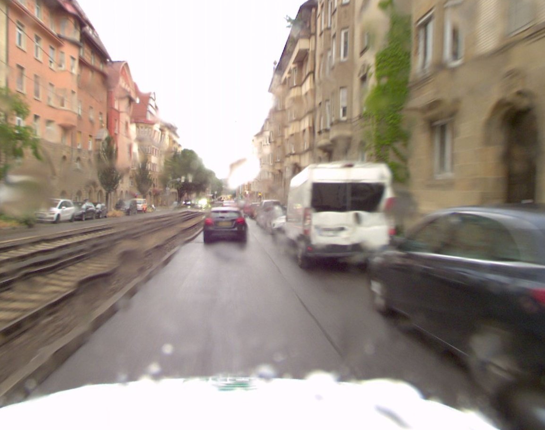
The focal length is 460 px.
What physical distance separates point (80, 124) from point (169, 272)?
139 feet

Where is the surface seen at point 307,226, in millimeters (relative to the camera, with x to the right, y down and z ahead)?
(715, 237, 10672)

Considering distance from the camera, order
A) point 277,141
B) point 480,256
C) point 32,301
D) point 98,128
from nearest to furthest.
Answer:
point 480,256 < point 32,301 < point 98,128 < point 277,141

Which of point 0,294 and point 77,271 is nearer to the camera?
point 0,294

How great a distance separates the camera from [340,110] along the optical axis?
26618mm

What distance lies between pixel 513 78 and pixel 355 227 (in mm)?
5119

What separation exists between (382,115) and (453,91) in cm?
785

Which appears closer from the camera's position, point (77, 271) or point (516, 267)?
point (516, 267)

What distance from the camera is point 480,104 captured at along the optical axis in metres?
13.1

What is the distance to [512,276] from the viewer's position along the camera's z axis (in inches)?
142

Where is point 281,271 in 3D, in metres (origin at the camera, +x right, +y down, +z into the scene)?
(0.11, 1.27, 10.67)

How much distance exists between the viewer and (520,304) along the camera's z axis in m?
3.40

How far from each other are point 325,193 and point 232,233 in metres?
7.20

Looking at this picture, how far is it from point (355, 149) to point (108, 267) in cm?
1740

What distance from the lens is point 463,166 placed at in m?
14.0

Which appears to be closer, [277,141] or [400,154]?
[400,154]

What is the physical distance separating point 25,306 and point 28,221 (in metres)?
20.8

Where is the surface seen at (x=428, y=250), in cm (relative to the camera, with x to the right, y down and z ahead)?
(158, 36, 509)

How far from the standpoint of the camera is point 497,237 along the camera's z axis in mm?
4023

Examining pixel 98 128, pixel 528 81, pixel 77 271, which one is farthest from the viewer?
pixel 98 128

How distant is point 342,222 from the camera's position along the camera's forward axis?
1066 cm

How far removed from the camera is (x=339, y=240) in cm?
1066

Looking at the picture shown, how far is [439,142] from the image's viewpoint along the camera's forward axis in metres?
16.2
